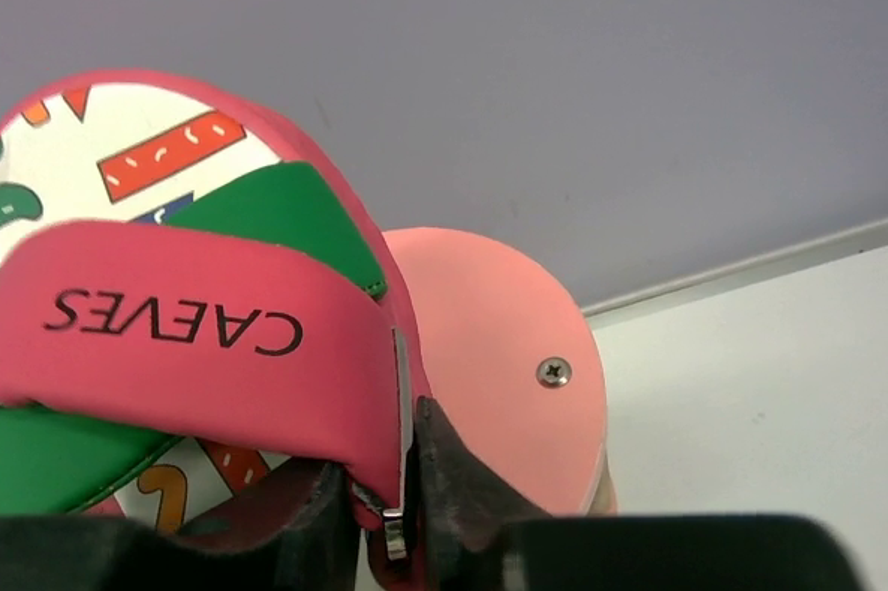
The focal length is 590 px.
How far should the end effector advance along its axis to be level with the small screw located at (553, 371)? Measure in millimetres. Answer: ~49 mm
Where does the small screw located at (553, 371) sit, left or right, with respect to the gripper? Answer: Right
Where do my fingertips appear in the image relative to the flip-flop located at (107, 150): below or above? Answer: Below
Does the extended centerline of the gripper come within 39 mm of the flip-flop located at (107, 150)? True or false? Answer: False
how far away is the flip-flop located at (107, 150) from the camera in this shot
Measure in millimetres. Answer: ~149 mm
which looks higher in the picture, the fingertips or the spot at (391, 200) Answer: The spot at (391, 200)
